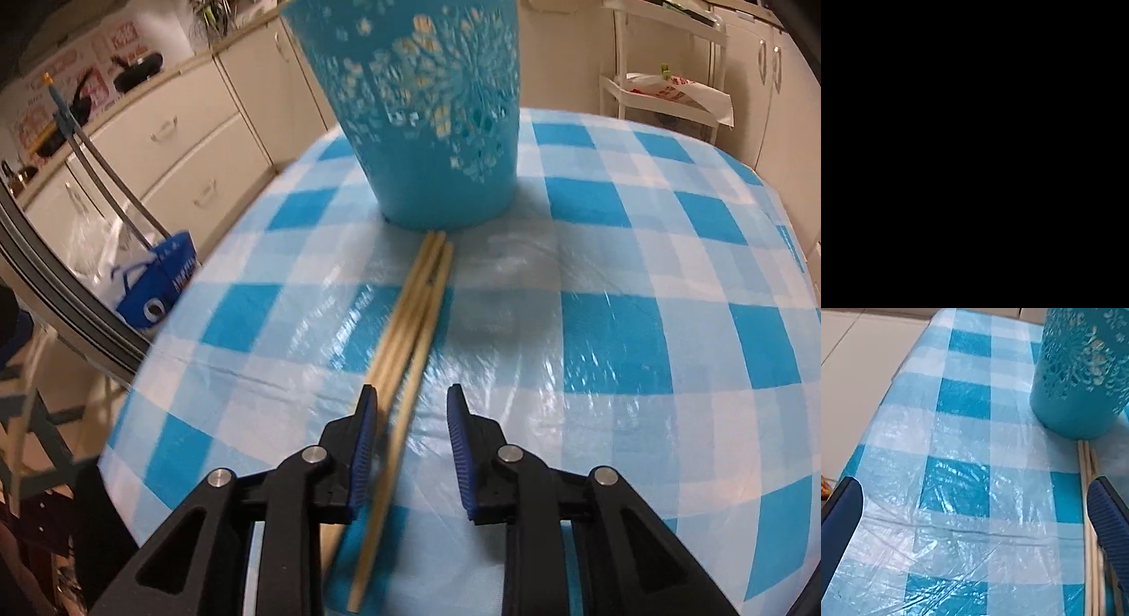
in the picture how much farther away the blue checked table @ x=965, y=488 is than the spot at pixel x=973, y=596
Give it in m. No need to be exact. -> 0.06 metres
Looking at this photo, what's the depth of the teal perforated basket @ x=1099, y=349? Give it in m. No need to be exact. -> 0.23 metres
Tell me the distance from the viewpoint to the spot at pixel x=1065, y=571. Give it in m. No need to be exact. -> 0.23 metres
